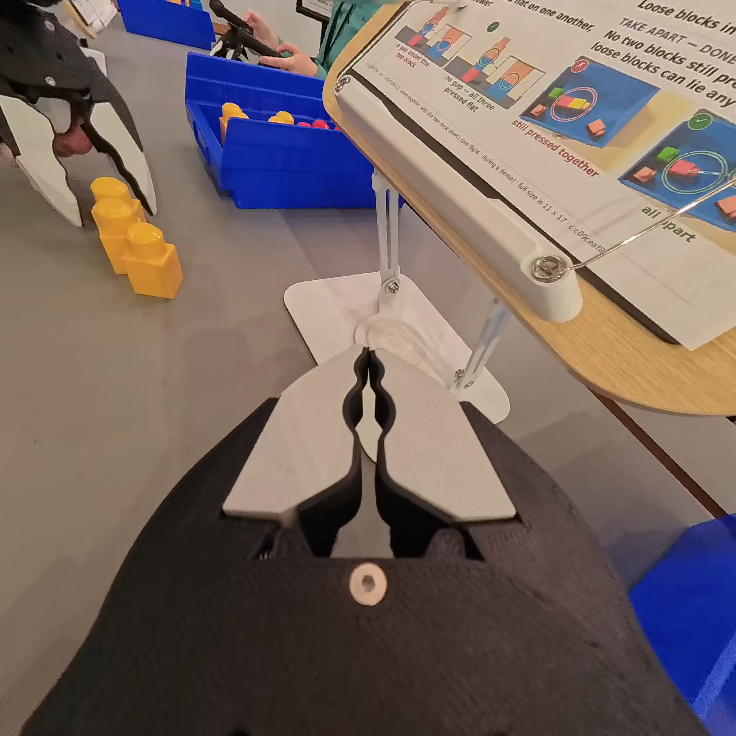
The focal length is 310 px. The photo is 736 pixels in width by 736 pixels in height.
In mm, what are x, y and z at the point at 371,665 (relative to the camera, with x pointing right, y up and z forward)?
(0, -41, 42)

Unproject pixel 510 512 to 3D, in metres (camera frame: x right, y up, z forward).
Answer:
(0.030, -0.031, 0.066)

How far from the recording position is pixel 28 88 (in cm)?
24.8

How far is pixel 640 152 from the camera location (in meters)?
0.130

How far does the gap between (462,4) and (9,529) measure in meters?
0.406

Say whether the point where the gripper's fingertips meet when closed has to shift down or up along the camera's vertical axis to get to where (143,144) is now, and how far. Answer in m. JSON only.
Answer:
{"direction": "up", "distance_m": 0.307}

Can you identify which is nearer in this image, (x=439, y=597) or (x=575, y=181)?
(x=439, y=597)

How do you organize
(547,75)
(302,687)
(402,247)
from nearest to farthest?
(302,687)
(547,75)
(402,247)

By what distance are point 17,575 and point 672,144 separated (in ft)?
1.186

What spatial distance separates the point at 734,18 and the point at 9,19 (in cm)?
45.2

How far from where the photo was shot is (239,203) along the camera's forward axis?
395mm

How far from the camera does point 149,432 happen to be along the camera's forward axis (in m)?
0.214

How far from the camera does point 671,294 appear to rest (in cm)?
11.5

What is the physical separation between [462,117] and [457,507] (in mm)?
208

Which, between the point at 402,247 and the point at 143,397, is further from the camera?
the point at 402,247

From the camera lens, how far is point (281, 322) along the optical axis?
304 millimetres

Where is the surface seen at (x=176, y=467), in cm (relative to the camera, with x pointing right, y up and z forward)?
(-12.7, -6.6, 20.5)

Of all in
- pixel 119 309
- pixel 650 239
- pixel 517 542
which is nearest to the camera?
pixel 517 542

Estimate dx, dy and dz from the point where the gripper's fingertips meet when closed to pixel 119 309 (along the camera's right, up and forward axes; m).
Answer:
(-0.215, 0.043, 0.121)

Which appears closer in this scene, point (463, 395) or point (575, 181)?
point (575, 181)

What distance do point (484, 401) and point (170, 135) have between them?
23.27 inches

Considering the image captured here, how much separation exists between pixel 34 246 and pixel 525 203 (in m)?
0.405

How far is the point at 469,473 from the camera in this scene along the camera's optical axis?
0.073 meters

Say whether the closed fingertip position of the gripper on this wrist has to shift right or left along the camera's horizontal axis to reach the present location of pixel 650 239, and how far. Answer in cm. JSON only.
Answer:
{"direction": "right", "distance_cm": 11.1}

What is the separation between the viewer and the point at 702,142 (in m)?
0.121

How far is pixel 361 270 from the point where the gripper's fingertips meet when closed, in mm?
271

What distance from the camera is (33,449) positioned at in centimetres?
19.1
